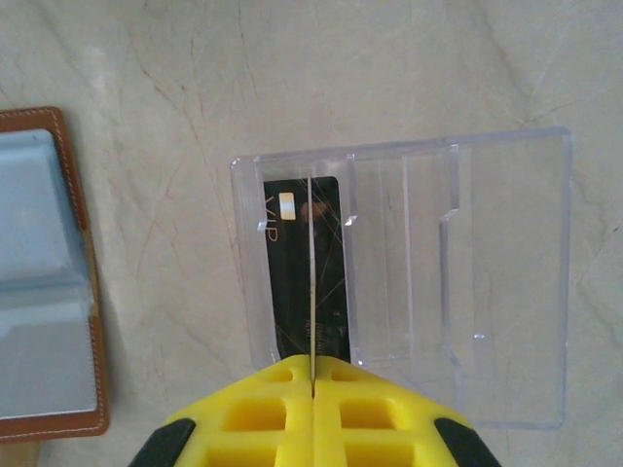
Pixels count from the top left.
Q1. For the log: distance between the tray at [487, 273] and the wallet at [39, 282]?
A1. 215 millimeters.

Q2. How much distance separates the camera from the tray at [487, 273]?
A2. 188 millimeters.

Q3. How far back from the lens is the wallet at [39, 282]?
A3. 178 millimeters.

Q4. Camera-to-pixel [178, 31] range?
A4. 171 millimeters.

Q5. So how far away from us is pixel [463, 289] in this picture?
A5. 189 millimeters.

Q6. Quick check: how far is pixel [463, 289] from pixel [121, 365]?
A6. 179 millimeters.

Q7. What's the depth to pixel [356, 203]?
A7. 183 millimeters.

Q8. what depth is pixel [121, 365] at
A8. 197 millimeters.

